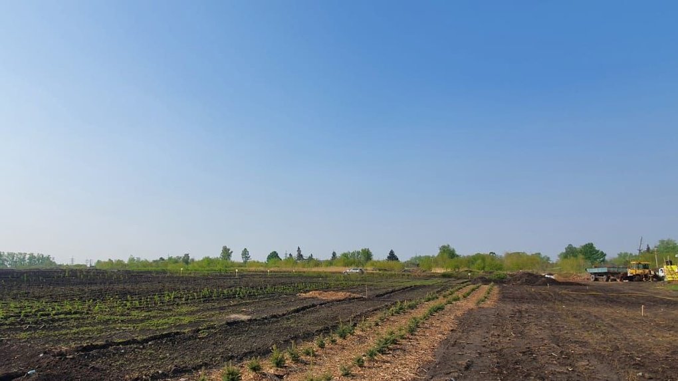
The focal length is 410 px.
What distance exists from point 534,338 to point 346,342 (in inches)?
228

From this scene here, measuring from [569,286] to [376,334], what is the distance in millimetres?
39382

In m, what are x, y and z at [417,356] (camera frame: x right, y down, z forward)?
(1.91, 4.04, 9.94)

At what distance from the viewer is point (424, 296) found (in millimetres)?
27219

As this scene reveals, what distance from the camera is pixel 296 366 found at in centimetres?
890

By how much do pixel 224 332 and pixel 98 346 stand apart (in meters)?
3.62

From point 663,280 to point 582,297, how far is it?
34600 millimetres

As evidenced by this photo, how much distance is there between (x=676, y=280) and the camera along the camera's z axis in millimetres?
44031

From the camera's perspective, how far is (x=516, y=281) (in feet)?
170

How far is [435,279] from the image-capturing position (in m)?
56.3

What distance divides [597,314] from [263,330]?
49.5 ft

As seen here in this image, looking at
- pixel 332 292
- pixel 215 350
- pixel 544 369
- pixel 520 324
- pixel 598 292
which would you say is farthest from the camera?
pixel 598 292

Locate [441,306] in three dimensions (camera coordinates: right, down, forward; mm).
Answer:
(4985, 5684, 19875)

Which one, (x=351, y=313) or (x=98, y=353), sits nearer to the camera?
(x=98, y=353)

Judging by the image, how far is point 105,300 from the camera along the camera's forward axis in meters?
22.6

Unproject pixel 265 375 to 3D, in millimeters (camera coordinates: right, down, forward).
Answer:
(-1473, 3705, 8156)

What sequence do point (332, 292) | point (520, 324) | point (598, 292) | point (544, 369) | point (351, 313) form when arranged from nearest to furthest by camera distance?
point (544, 369) < point (520, 324) < point (351, 313) < point (332, 292) < point (598, 292)

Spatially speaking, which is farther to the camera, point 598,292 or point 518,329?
point 598,292

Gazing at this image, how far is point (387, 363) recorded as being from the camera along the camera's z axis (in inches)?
363

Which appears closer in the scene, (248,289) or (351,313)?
(351,313)

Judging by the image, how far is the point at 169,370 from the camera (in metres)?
8.45

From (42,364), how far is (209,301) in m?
14.8

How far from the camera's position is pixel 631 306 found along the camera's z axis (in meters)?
22.5
